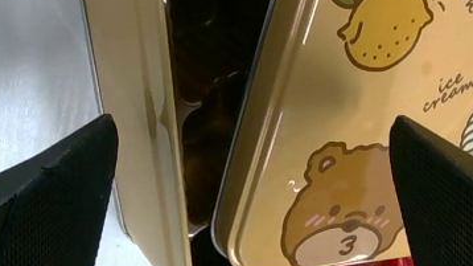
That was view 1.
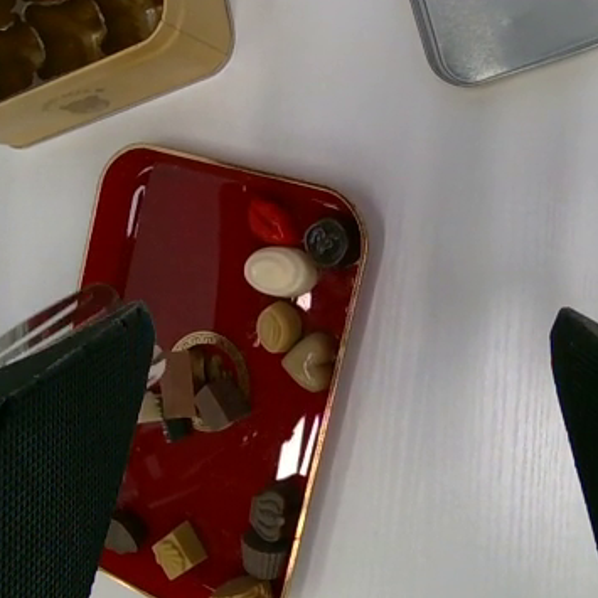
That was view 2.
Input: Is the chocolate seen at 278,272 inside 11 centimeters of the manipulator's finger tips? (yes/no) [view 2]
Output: no
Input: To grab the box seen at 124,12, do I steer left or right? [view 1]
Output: Measured against the claw, the box seen at 124,12 lies left.
